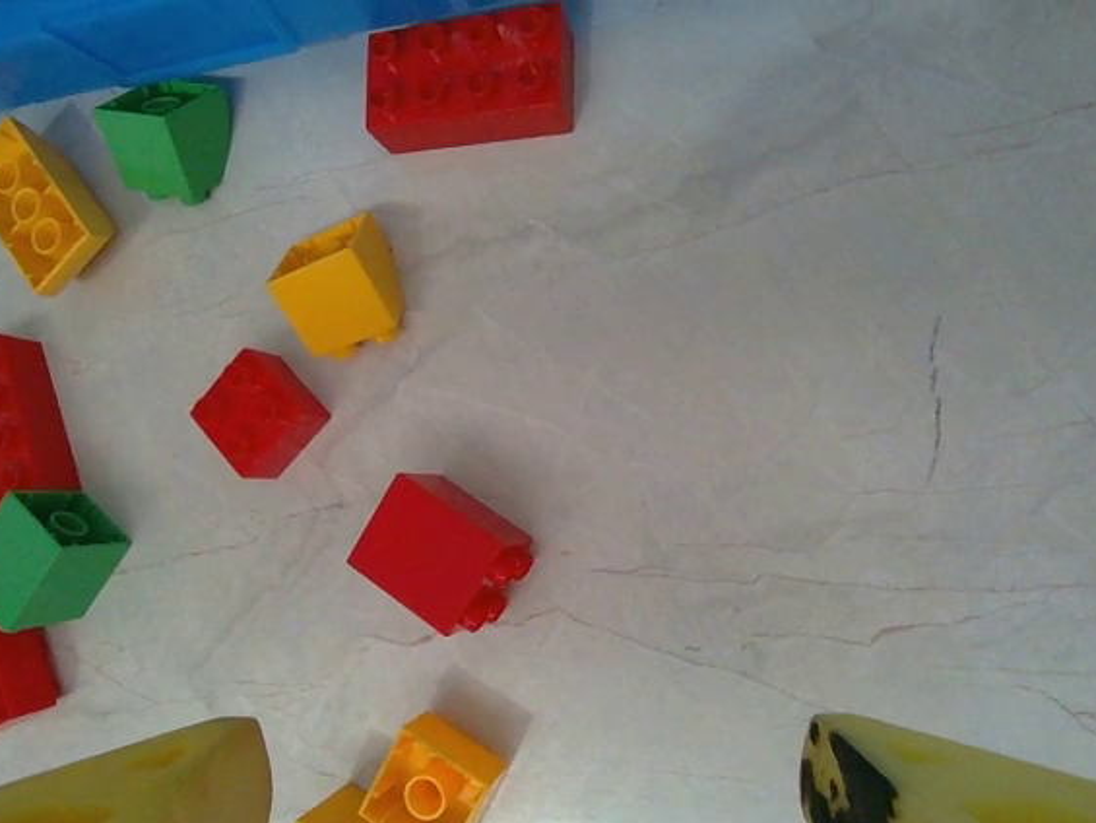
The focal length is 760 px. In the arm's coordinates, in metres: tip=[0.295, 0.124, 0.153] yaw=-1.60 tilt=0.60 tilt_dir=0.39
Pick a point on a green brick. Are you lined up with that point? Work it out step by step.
Green brick: pixel (49, 552)
Where the gripper would land if it went straight down: (656, 621)
Error right in the image ≈ -0.201 m
Error up in the image ≈ 0.022 m
Image right, in the arm's axes = (cos(yaw), sin(yaw)) = (cos(-1.60), sin(-1.60)) = (-0.029, -1.000)
Image up, in the arm's axes = (-sin(yaw), cos(yaw)) = (1.000, -0.029)
Move = error right × image right + error up × image up = -0.201 × (-0.029, -1.000) + 0.022 × (1.000, -0.029) = (0.028, 0.200) m
Target = tip + move = (0.295, 0.124) + (0.028, 0.200) = (0.323, 0.324) m
Length of the move = √(0.028² + 0.200²) = 0.202 m
Lined up (within 0.02 m)? 0.202 ≥ 0.02, so no
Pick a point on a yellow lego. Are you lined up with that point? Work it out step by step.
Yellow lego: pixel (45, 214)
Where the gripper would land if it went straight down: (656, 621)
Error right in the image ≈ -0.213 m
Error up in the image ≈ 0.145 m
Image right, in the arm's axes = (cos(yaw), sin(yaw)) = (cos(-1.60), sin(-1.60)) = (-0.029, -1.000)
Image up, in the arm's axes = (-sin(yaw), cos(yaw)) = (1.000, -0.029)
Move = error right × image right + error up × image up = -0.213 × (-0.029, -1.000) + 0.145 × (1.000, -0.029) = (0.151, 0.209) m
Target = tip + move = (0.295, 0.124) + (0.151, 0.209) = (0.446, 0.333) m
Length of the move = √(0.151² + 0.209²) = 0.258 m
Lined up (within 0.02 m)? 0.258 ≥ 0.02, so no
